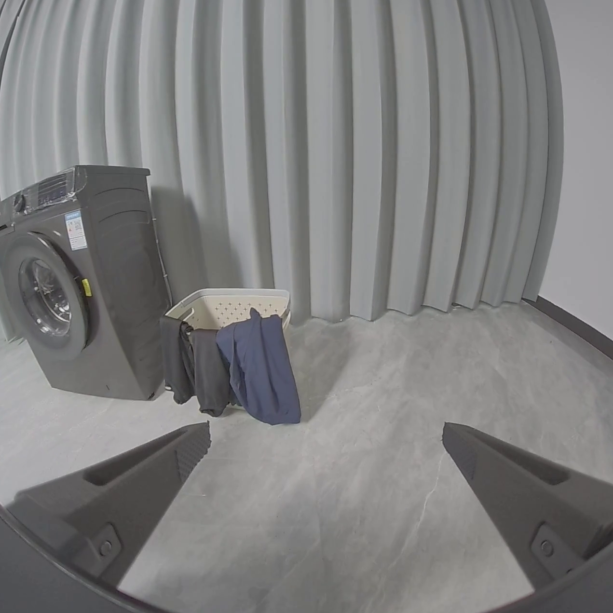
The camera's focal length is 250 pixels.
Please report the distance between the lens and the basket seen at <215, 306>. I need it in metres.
0.915
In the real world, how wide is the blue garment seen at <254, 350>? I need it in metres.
0.165
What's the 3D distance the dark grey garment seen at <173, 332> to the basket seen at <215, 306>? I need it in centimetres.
26.6
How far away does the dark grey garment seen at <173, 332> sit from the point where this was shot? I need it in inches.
25.9
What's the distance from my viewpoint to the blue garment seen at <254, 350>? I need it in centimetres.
63.3
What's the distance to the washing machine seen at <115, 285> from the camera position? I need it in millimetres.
673
